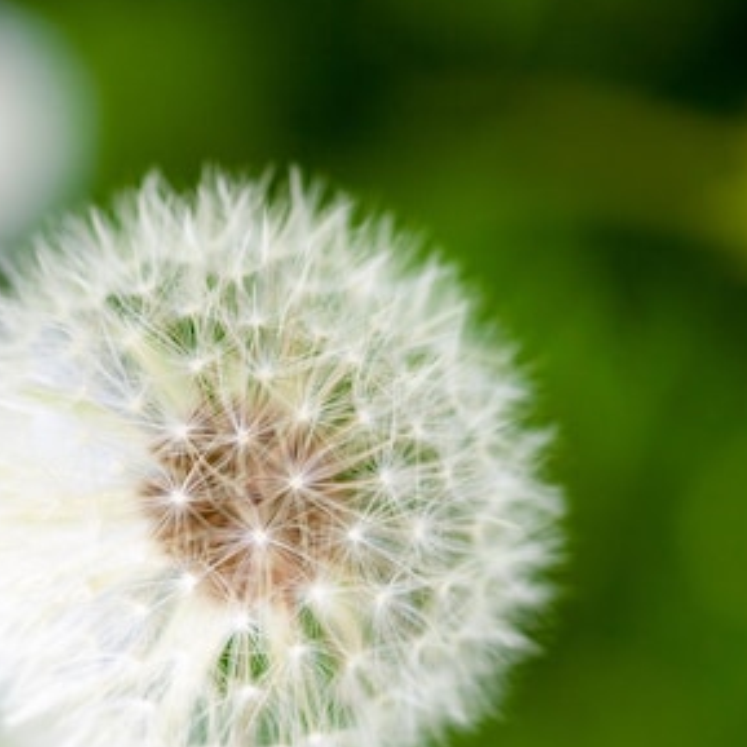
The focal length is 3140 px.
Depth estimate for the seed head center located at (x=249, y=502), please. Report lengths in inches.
Approximately 7.3 in.
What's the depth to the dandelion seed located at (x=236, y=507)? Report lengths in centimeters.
Approximately 18.5 cm.
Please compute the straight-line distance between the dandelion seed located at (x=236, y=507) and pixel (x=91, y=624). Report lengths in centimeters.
Approximately 1.1 cm.
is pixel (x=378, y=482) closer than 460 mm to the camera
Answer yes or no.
Yes.
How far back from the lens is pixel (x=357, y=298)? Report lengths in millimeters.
Approximately 191 mm.
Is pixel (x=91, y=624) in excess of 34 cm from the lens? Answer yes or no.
No.
